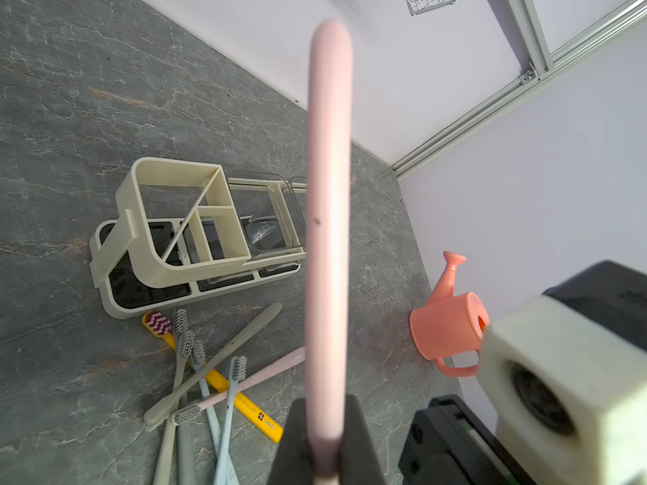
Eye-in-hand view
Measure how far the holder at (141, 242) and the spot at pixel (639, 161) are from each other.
32.6 inches

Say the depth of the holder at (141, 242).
7.7 inches

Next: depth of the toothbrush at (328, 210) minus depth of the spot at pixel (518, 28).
-20.7 inches

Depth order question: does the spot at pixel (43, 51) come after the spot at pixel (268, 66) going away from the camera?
nope

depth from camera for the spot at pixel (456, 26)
23.4 inches

